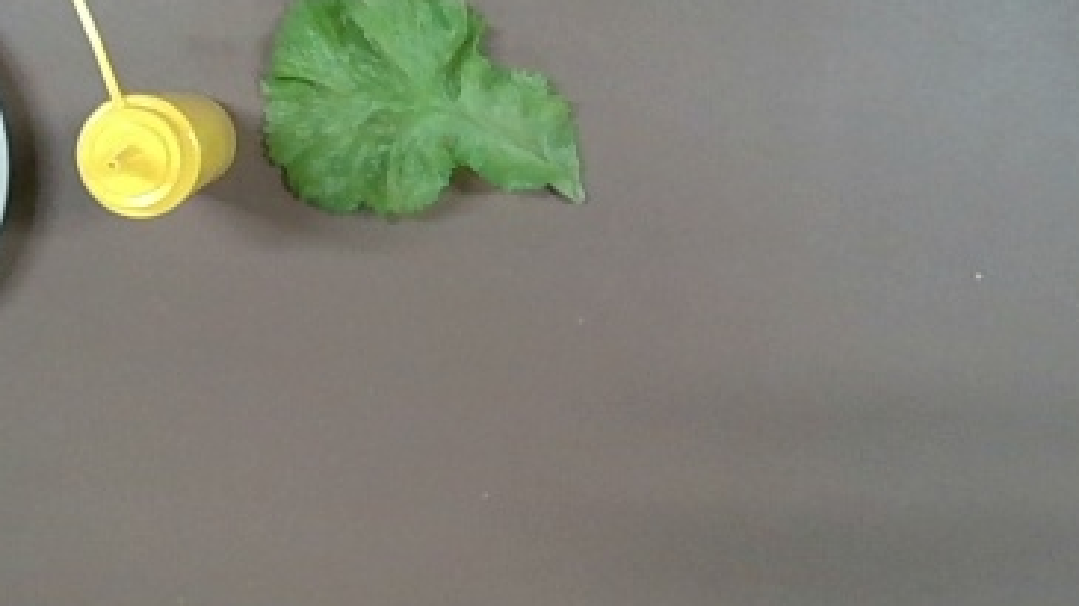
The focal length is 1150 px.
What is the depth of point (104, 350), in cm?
59.6
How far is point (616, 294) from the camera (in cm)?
59.5
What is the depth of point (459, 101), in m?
0.569
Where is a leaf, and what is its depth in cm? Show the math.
Pixel: (385, 93)
Opposite edges: (268, 110), (553, 86)
Span in the image = sqrt((553 - 268)**2 + (110 - 86)**2) = 286 px
True span ~ 14.3 cm
Depth = focal length * true span / span in the image = 1150 * 14.3 / 286 = 57.5 cm
